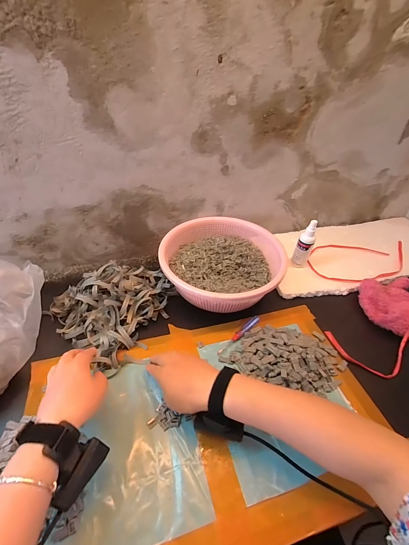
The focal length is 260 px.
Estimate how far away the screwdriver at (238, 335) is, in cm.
51.4
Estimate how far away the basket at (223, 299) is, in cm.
58.9
